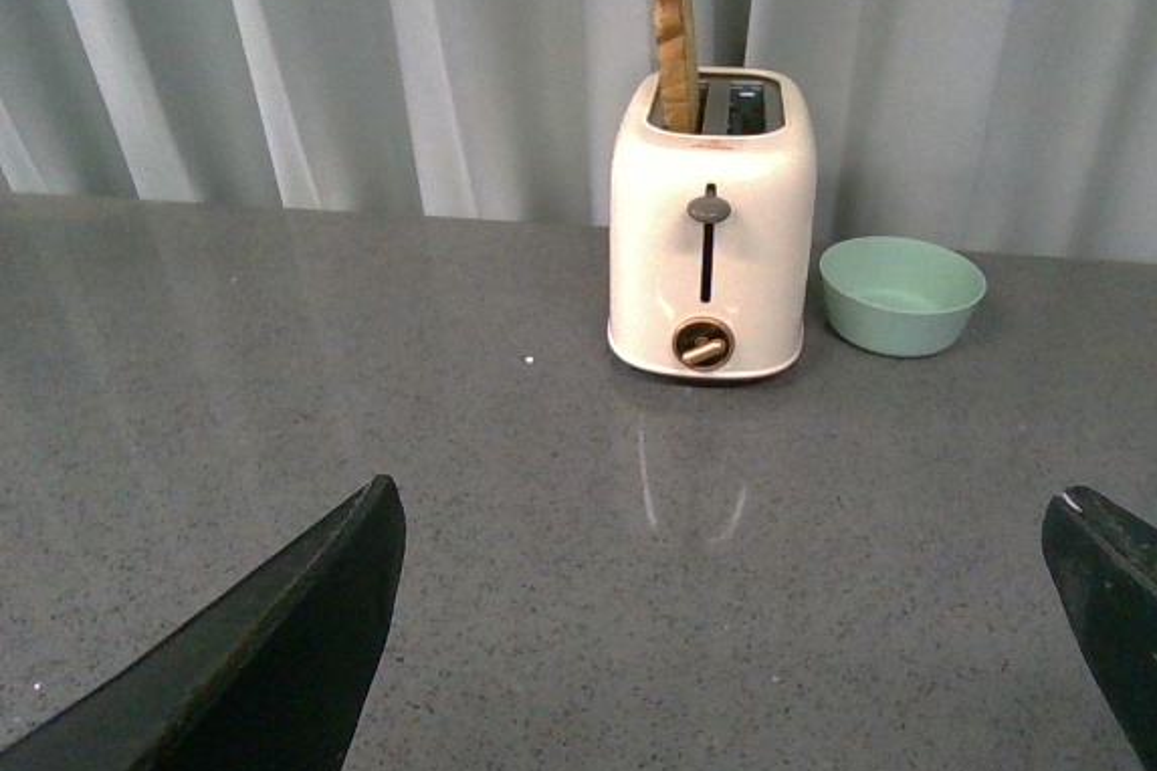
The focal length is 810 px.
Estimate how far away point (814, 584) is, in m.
0.401
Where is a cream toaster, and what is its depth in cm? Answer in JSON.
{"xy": [711, 206], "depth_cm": 45.0}
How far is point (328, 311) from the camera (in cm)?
64.2
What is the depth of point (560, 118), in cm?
74.5
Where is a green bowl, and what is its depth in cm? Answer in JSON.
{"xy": [899, 317], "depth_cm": 55.2}
